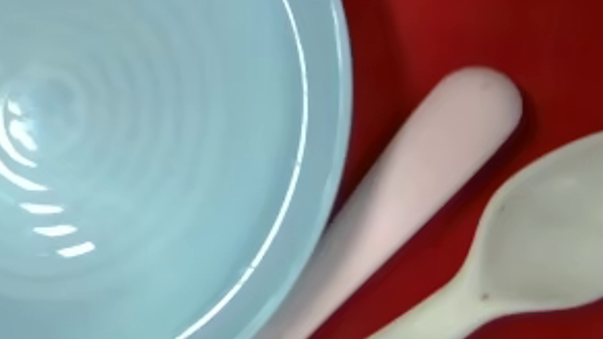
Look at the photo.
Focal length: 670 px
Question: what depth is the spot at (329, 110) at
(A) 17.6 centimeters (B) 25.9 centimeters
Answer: A

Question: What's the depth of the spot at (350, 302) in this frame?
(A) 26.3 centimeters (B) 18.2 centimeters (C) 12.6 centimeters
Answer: B

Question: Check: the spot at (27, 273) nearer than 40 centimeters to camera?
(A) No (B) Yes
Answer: B

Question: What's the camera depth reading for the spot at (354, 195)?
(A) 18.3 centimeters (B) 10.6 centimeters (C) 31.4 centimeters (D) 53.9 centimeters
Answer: A

